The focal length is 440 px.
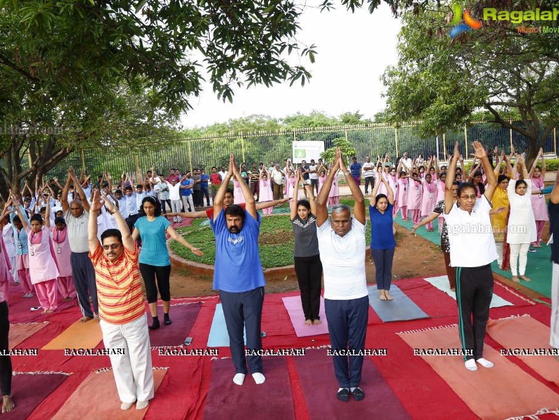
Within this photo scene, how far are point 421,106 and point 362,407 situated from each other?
1251 cm

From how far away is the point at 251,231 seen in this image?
439cm

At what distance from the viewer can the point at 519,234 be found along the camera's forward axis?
6860mm

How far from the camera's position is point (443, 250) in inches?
254

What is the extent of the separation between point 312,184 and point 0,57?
42.7 feet

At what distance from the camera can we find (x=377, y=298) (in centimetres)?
654

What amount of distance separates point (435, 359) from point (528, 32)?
6.82 meters

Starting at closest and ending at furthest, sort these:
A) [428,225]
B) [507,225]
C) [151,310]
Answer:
[151,310] → [507,225] → [428,225]

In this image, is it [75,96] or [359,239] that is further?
[75,96]

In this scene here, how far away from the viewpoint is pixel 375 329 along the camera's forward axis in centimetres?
554

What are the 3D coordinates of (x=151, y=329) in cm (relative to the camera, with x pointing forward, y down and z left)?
(598, 163, 175)

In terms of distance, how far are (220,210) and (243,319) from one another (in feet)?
3.70

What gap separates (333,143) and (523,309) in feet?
50.7

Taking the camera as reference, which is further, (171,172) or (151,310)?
(171,172)

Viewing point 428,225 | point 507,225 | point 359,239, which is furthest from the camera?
point 428,225

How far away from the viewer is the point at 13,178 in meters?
15.4

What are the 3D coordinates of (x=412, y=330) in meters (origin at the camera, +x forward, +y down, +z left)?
(5.43, 1.49, -1.66)

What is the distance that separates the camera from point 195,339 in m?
5.61

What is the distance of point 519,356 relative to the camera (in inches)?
180

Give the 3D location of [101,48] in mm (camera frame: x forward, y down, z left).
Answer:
(4396, -1615, 1790)

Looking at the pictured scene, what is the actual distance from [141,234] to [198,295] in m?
2.33

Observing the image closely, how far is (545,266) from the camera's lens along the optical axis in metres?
7.58
